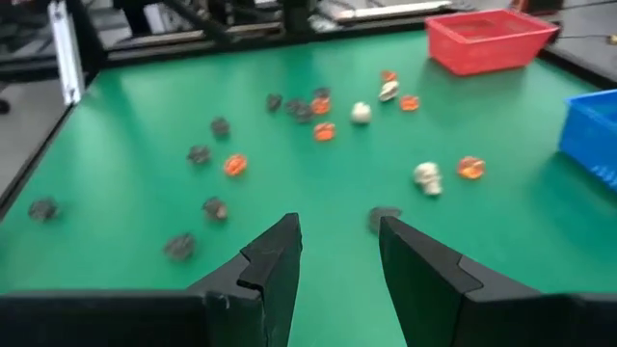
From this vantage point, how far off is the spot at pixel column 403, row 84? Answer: 463 mm.
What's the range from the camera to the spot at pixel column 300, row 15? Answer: 579 mm.
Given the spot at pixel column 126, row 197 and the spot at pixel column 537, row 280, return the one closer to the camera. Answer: The spot at pixel column 537, row 280.
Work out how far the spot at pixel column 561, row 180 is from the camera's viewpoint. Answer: 297 mm.
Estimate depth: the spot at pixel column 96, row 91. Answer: 496 mm.
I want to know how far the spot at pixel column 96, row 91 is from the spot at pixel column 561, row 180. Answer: 635 mm.
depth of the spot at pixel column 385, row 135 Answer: 369 mm.
